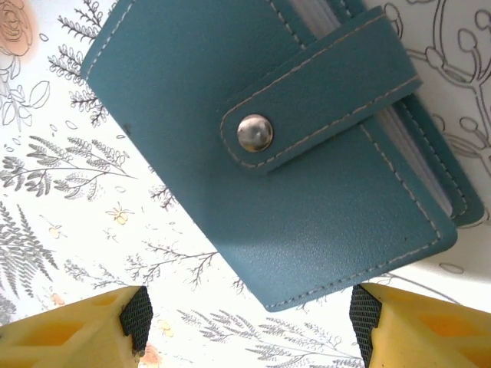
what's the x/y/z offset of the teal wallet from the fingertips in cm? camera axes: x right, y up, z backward (0.6, 5.3, 1.9)
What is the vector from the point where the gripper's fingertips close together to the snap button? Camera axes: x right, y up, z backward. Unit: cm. (0.1, 4.9, 1.7)
